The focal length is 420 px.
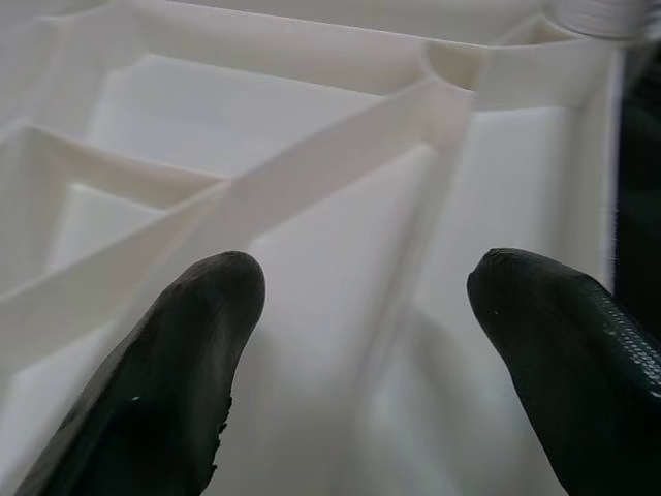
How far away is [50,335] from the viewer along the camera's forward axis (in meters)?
0.13

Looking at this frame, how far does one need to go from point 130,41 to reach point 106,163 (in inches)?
3.66

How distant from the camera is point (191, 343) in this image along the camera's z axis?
65mm

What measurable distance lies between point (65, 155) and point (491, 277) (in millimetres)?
171

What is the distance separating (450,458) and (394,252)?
65 millimetres

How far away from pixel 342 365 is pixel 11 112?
19.0cm

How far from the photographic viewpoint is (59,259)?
141 millimetres

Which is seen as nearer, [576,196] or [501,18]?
[576,196]

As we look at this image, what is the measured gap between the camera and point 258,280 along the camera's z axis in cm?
10.0

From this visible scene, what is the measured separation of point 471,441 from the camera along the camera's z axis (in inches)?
4.16

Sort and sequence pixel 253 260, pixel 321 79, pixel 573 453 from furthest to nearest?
pixel 321 79 → pixel 253 260 → pixel 573 453

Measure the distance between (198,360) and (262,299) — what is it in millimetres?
38

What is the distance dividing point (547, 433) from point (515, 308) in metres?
0.02

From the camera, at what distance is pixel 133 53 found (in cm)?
21.6

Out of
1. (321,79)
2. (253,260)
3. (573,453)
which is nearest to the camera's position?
(573,453)

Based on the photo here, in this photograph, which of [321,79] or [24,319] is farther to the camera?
[321,79]

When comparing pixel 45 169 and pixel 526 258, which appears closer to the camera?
pixel 526 258

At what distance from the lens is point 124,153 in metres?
0.17

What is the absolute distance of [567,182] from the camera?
0.16 m

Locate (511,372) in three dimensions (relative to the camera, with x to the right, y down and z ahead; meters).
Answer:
(0.036, 0.026, 0.086)

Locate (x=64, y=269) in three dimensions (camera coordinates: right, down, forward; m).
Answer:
(-0.084, 0.007, 0.130)

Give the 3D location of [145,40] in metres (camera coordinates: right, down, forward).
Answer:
(-0.101, -0.108, 0.221)

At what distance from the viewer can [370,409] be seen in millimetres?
112
